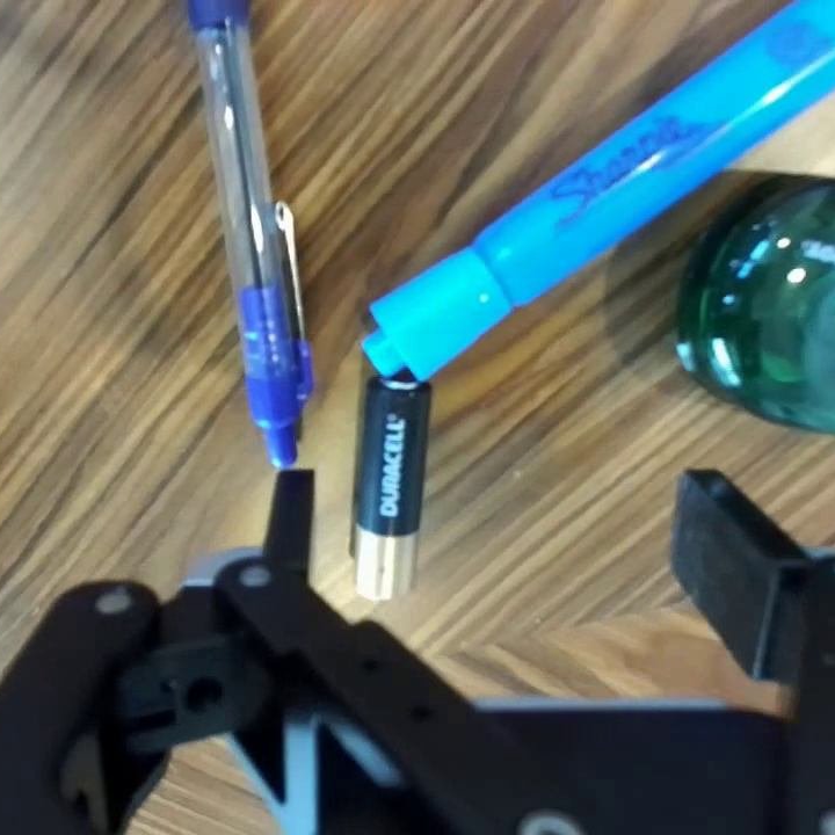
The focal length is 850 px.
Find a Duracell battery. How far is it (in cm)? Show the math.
Location: (391, 477)
Endpoints: (355, 482), (423, 487)
Span in the image = √((423 - 355)² + (487 - 482)²) = 68 px
True span ≈ 1.5 cm
Depth = focal length · true span / span in the image = 850 · 1.5 / 68 = 18.8 cm
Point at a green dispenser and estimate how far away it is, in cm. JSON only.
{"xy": [811, 309], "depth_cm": 16.8}
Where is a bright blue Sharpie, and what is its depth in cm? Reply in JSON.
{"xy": [627, 191], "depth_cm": 16.0}
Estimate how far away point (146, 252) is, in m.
0.18
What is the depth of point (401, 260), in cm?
18.1
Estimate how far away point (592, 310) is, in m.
0.19
